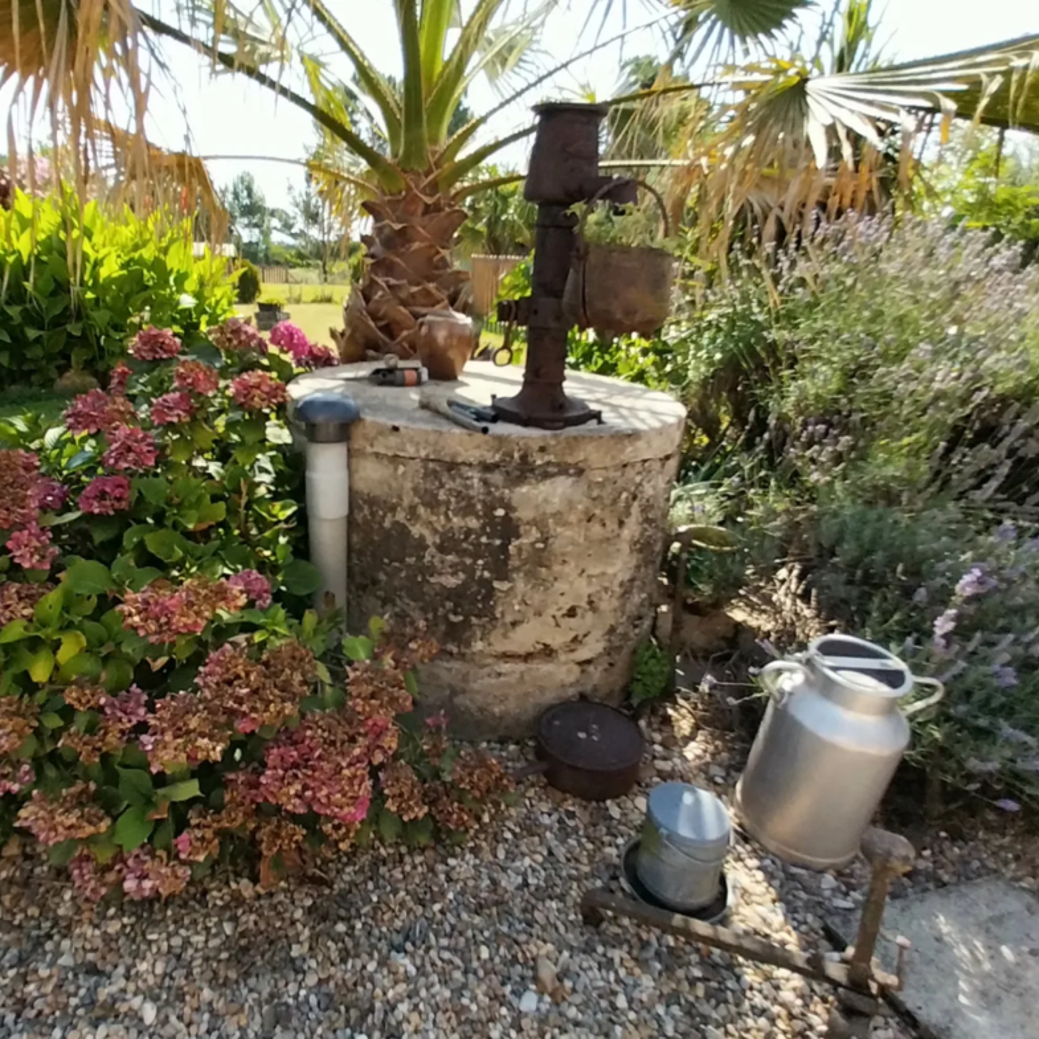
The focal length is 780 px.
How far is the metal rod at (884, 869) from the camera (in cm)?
155.5
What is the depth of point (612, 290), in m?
2.117
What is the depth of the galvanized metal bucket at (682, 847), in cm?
180.2
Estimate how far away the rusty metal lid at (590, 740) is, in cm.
229.9
